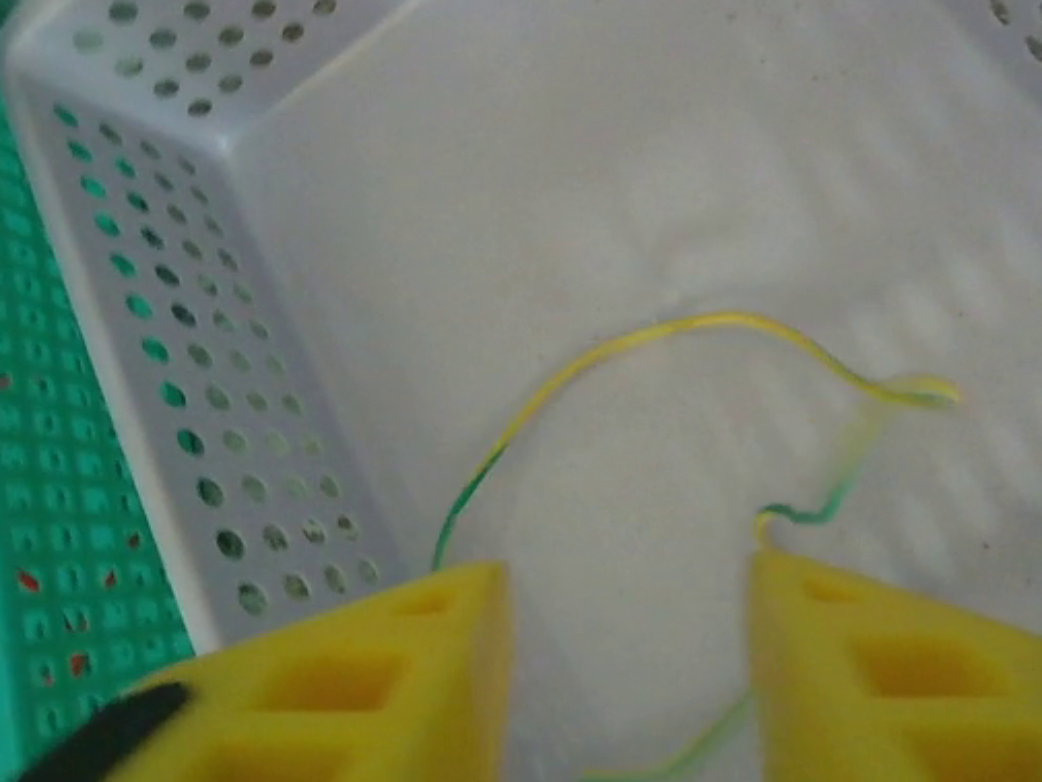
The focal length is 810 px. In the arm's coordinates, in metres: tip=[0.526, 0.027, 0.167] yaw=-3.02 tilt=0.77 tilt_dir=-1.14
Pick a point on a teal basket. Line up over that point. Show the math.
Teal basket: pixel (69, 615)
Spot straight below the gripper: (775, 555)
Offset right in the image ~ -0.153 m
Offset up in the image ~ -0.009 m
Image right, in the arm's axes = (cos(yaw), sin(yaw)) = (cos(-3.02), sin(-3.02)) = (-0.993, -0.121)
Image up, in the arm's axes = (-sin(yaw), cos(yaw)) = (0.121, -0.993)
Move = offset right * image right + offset up * image up = -0.153 * (-0.993, -0.121) + (-0.009) * (0.121, -0.993) = (0.151, 0.027) m
Goal = tip + move = (0.526, 0.027) + (0.151, 0.027) = (0.677, 0.054) m
Distance to move = sqrt(0.151**2 + 0.027**2) = 0.153 m
Lined up before moving (within 0.02 m)? 0.153 >= 0.02, so no
